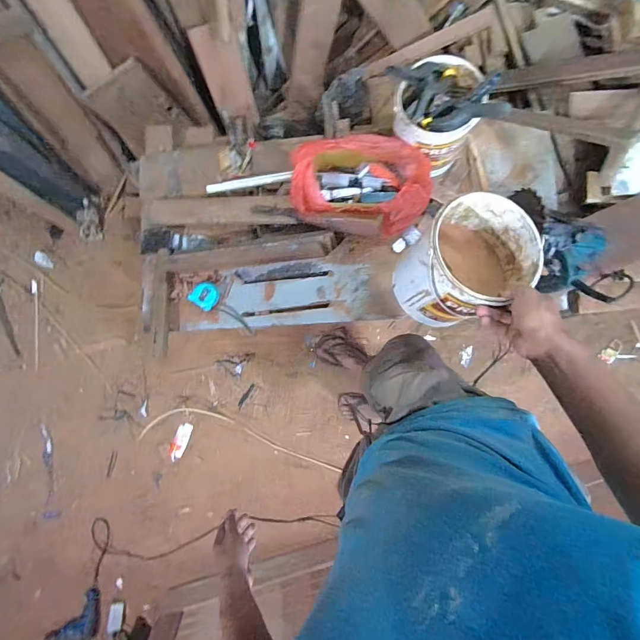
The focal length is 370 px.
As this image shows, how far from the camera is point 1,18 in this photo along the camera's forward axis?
940mm

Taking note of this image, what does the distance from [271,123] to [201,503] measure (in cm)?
147.1

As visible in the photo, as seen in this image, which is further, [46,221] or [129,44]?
[46,221]

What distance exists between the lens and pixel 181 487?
155.5 centimetres

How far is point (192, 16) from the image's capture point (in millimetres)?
1060

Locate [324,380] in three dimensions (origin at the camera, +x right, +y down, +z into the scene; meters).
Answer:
(0.018, 0.246, 1.488)

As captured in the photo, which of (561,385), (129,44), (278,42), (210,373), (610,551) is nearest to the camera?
(610,551)

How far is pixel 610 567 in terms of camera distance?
18.6 cm

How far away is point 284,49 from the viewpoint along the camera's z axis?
1228 mm

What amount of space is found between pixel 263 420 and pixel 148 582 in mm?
872

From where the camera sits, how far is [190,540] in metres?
1.54

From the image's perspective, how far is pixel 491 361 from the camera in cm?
146.3

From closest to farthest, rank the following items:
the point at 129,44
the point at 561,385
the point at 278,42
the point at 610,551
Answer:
the point at 610,551 → the point at 561,385 → the point at 129,44 → the point at 278,42

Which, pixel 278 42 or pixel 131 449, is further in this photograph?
pixel 131 449

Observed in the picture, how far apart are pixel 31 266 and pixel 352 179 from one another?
5.101 feet

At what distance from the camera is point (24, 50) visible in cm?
105.5

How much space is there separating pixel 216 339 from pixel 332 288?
73.8 centimetres

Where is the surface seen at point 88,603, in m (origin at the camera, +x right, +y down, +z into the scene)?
(-1.040, 1.272, 1.651)

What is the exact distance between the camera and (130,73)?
1.14m

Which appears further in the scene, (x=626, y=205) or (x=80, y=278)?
(x=80, y=278)

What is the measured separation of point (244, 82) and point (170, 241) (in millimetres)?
568

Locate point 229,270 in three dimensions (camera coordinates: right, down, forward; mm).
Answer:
(-239, -131, 973)

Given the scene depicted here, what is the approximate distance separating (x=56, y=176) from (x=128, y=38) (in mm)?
651
